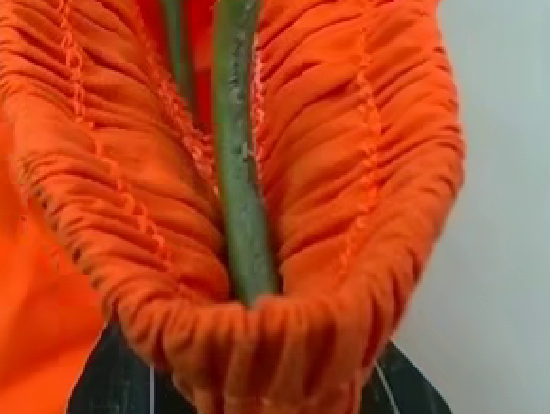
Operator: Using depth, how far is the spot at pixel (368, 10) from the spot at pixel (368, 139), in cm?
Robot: 1.8 cm.
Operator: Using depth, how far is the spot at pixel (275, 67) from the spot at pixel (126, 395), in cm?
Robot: 3.8 cm.
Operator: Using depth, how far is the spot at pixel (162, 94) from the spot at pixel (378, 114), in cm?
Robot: 2.7 cm.
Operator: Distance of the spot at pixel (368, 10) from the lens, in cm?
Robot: 8.2 cm.
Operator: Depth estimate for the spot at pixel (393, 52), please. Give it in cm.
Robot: 7.7 cm.
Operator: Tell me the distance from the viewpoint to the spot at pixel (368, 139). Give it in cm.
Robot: 7.1 cm.
